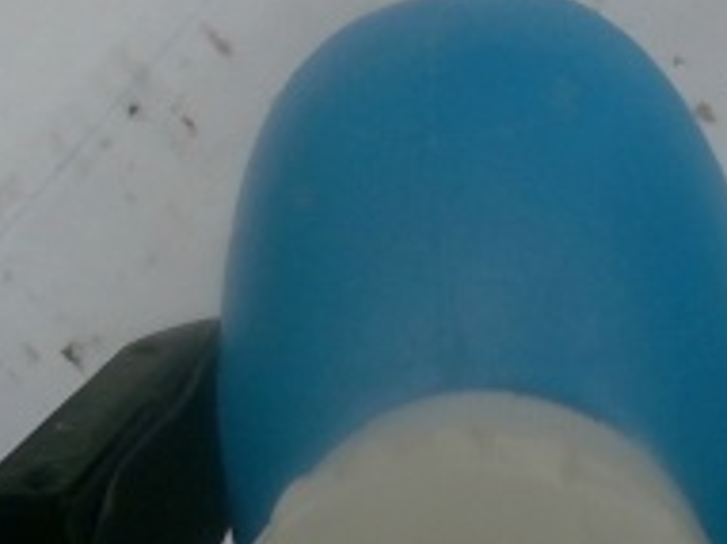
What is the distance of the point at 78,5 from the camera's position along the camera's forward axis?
0.25m

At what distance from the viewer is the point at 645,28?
8.37 inches

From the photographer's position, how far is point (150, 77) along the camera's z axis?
0.24 m

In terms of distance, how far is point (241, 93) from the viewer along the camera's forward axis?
0.24m

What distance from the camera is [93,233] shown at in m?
0.25

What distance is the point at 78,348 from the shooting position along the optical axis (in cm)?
26.0

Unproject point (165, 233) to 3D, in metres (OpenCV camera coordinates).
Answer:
(-0.057, -0.011, 0.249)

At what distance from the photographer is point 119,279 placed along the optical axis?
0.25 m

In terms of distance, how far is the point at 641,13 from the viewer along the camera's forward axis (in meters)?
0.21

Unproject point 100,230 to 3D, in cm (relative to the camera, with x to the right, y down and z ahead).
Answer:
(-7.6, -1.2, 25.4)

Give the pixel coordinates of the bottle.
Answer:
(508, 294)

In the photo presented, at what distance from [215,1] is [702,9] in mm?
131
